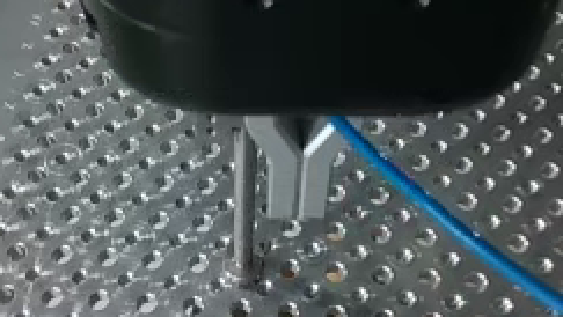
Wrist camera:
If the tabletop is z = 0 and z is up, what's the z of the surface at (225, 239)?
0.000 meters
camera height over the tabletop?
0.283 meters
